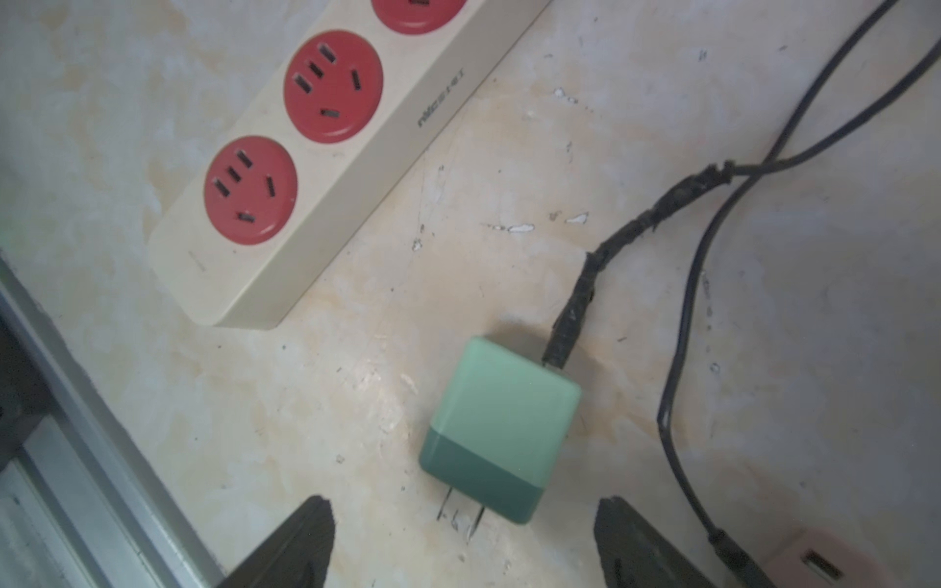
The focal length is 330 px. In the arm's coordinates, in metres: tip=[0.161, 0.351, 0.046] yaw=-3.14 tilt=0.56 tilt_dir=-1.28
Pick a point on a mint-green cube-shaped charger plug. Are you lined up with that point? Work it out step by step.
Mint-green cube-shaped charger plug: pixel (501, 421)
Spot straight below the gripper: (472, 491)
Offset right in the picture ≈ 0.009 m
Offset up in the picture ≈ 0.020 m
Picture right, in the arm's axes = (cos(yaw), sin(yaw)) = (cos(-3.14), sin(-3.14)) = (-1.000, -0.002)
Picture up, in the arm's axes = (-sin(yaw), cos(yaw)) = (0.002, -1.000)
Move = offset right × picture right + offset up × picture up = 0.009 × (-1.000, -0.002) + 0.020 × (0.002, -1.000) = (-0.009, -0.020) m
New position = tip + move = (0.161, 0.351) + (-0.009, -0.020) = (0.152, 0.331) m
Distance to move = √((-0.009)² + (-0.020)²) = 0.022 m
Lined up (within 0.02 m)? 0.022 ≥ 0.02, so no
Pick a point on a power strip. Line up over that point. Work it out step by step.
Power strip: pixel (256, 227)
Spot straight below the gripper: (472, 491)
Offset right in the picture ≈ -0.078 m
Offset up in the picture ≈ 0.080 m
Picture right, in the arm's axes = (cos(yaw), sin(yaw)) = (cos(-3.14), sin(-3.14)) = (-1.000, -0.002)
Picture up, in the arm's axes = (-sin(yaw), cos(yaw)) = (0.002, -1.000)
Move = offset right × picture right + offset up × picture up = -0.078 × (-1.000, -0.002) + 0.080 × (0.002, -1.000) = (0.078, -0.080) m
New position = tip + move = (0.161, 0.351) + (0.078, -0.080) = (0.239, 0.271) m
Distance to move = √(0.078² + (-0.080)²) = 0.112 m
Already lined up (within 0.02 m)? 0.112 ≥ 0.02, so no
